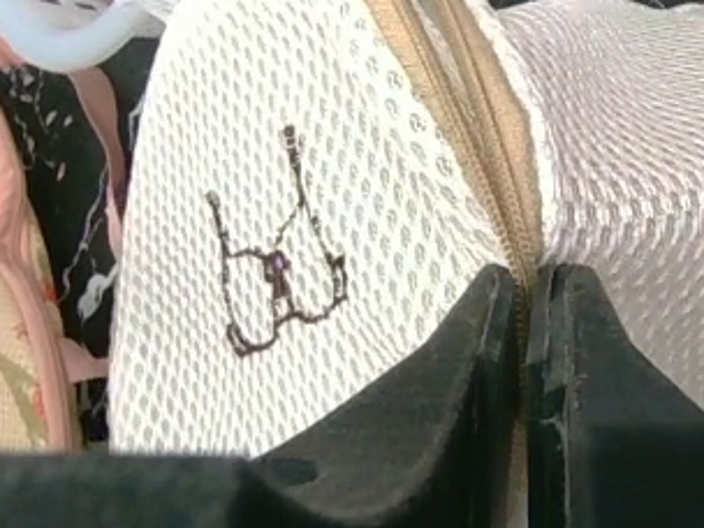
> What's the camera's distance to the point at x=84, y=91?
About 48 centimeters
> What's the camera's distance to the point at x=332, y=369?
About 20 centimeters
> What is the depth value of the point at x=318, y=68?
About 19 centimeters
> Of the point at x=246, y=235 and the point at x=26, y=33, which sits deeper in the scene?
The point at x=26, y=33
